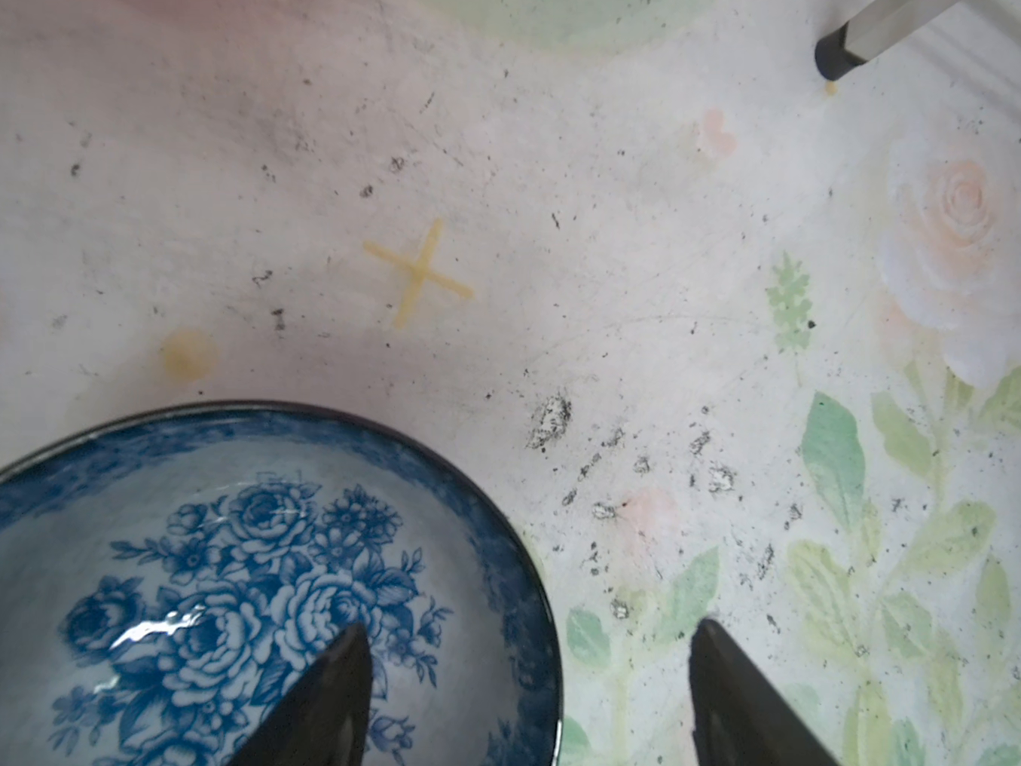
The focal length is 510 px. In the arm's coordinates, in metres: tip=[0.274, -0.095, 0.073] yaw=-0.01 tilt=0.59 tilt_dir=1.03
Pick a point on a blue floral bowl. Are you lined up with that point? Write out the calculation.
Blue floral bowl: at (203, 556)
Where the gripper would land: (504, 619)
Offset right in the image: about -0.065 m
Offset up in the image: about 0.009 m
Image right, in the arm's axes = (cos(yaw), sin(yaw)) = (cos(-0.01), sin(-0.01)) = (1.000, -0.010)
Image up, in the arm's axes = (-sin(yaw), cos(yaw)) = (0.010, 1.000)
Move = offset right * image right + offset up * image up = -0.065 * (1.000, -0.010) + 0.009 * (0.010, 1.000) = (-0.065, 0.010) m
Target = tip + move = (0.274, -0.095) + (-0.065, 0.010) = (0.209, -0.085) m
Length of the move = sqrt((-0.065)^2 + 0.010^2) = 0.066 m
Lined up (within 0.02 m)? 0.066 >= 0.02, so no
